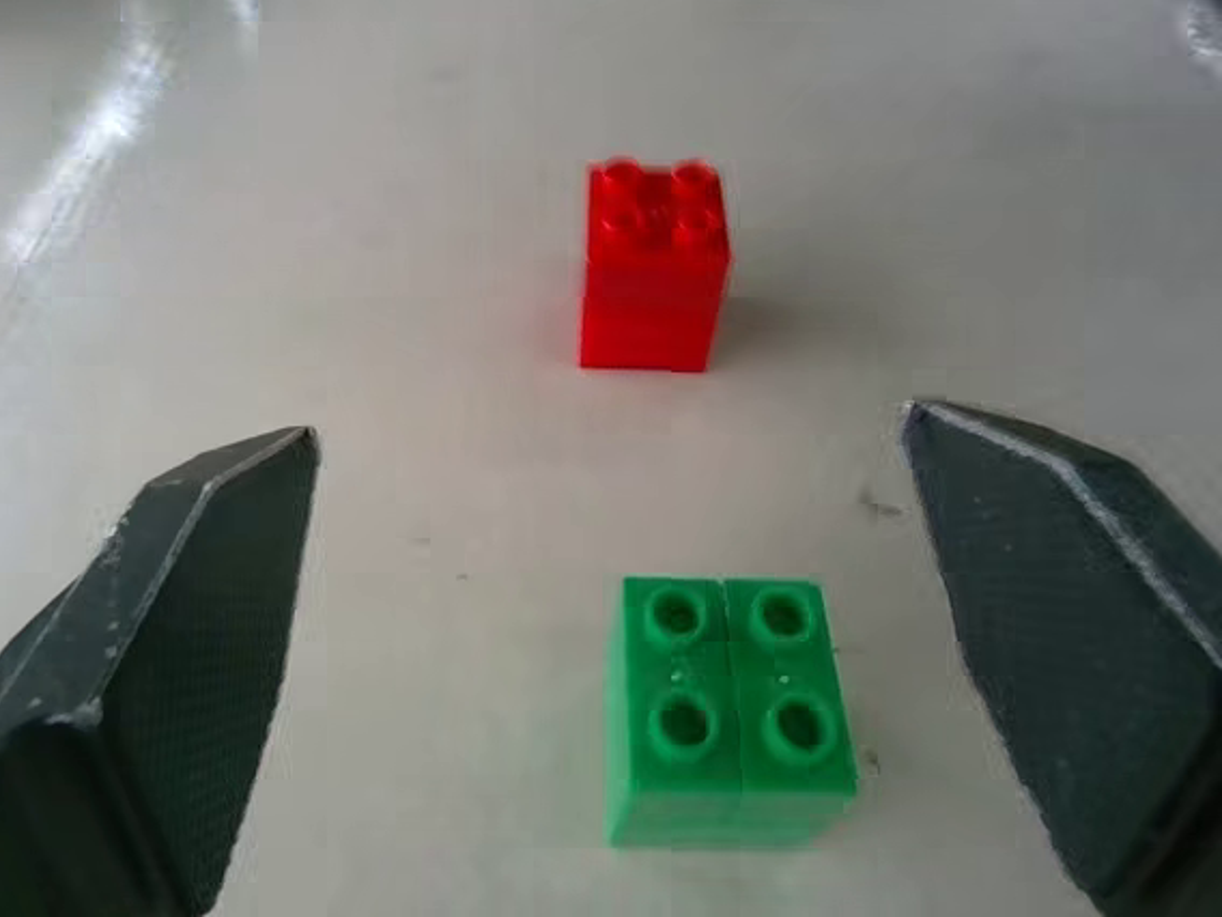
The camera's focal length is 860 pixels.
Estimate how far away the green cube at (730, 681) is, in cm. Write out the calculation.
Real size: about 3.8 cm
Opposite edges: (730, 582), (730, 844)
Apparent size = 844 - 582 = 262 px
Distance = focal length * real size / apparent size = 860 * 3.8 / 262 = 12.5 cm
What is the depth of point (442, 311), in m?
0.20
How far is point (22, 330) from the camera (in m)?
0.19
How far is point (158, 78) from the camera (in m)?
0.26
